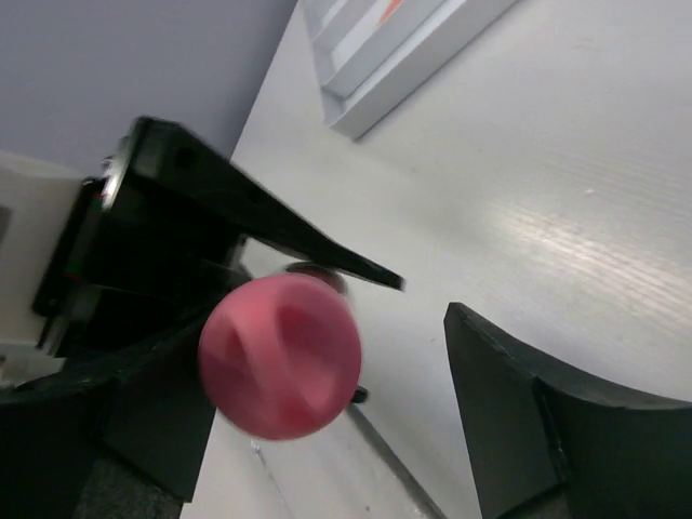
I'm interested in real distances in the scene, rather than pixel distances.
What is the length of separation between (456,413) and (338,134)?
0.367 metres

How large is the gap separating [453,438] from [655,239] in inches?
8.37

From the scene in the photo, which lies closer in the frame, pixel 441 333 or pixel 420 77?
pixel 441 333

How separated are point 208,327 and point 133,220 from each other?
0.062 m

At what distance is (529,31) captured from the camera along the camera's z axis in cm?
38.0

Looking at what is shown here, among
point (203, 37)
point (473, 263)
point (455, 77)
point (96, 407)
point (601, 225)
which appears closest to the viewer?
point (96, 407)

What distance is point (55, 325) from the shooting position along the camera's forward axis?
139 mm

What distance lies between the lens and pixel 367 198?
48.9cm

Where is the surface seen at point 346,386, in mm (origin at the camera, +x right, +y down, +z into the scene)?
(-2, 36, 116)

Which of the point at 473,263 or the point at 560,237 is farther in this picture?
the point at 473,263

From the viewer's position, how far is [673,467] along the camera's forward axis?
4.7cm

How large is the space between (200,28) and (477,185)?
0.572m

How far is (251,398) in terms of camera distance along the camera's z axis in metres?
0.106

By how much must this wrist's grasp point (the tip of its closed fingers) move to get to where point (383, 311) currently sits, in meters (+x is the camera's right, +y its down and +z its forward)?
(0.034, 0.037, 0.285)

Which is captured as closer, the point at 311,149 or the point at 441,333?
the point at 441,333

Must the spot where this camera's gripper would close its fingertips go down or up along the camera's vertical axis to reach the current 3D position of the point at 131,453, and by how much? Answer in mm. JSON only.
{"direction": "down", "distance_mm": 20}

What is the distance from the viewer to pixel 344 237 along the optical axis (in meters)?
0.501

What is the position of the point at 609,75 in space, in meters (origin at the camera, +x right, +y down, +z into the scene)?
(0.194, -0.139, 0.321)

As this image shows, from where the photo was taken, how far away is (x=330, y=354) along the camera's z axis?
0.115 m

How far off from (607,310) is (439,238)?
0.515 ft

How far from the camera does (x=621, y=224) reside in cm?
29.4

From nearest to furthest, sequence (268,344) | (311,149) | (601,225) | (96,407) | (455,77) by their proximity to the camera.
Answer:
(96,407)
(268,344)
(601,225)
(455,77)
(311,149)

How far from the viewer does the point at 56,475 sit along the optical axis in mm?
65

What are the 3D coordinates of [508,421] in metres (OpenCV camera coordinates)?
(0.032, 0.034, 0.088)

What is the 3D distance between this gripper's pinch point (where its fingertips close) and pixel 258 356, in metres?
0.049

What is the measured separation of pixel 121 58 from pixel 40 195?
650 mm

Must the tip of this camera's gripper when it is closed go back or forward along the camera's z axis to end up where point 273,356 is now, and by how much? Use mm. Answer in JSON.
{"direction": "back", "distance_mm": 44}
